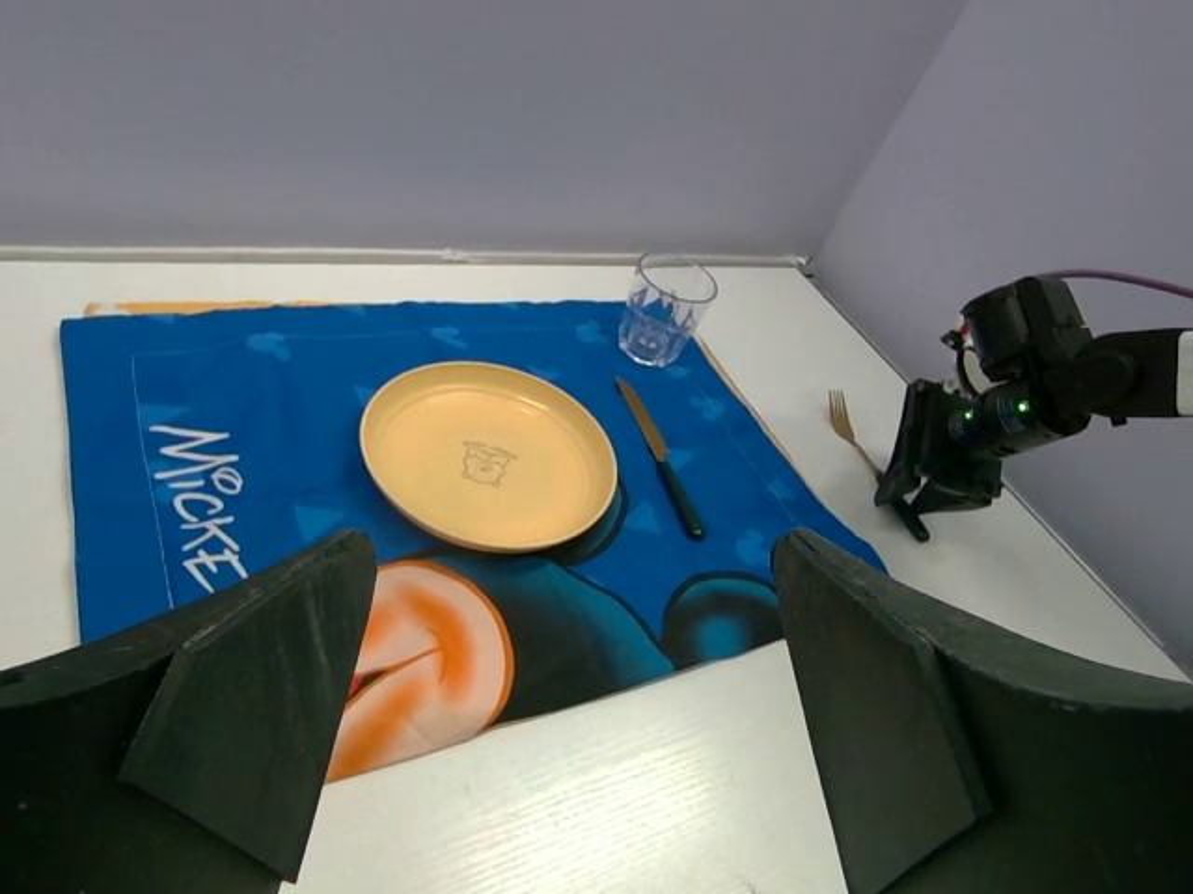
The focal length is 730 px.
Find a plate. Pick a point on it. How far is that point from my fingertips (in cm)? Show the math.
Where the fingertips would meet: at (573, 537), depth ≈ 14.9 cm
Plate: at (487, 455), depth ≈ 58.3 cm
Ahead = object depth − fingertip depth = 58.3 − 14.9 = 43.4 cm
Right of the fingertips ≈ -8.5 cm
Down from the fingertips ≈ -1.8 cm
Straight-line distance = √(ahead² + right² + down²) = √(43.4² + (-8.5)² + (-1.8)²) = 44.3 cm
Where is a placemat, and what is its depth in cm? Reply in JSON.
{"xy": [217, 464], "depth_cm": 49.7}
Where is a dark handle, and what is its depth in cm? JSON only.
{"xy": [681, 501], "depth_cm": 60.9}
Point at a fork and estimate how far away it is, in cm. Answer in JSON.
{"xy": [839, 414], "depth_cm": 79.2}
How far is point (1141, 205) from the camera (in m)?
0.709
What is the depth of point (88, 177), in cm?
58.8
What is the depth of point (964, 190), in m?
0.858
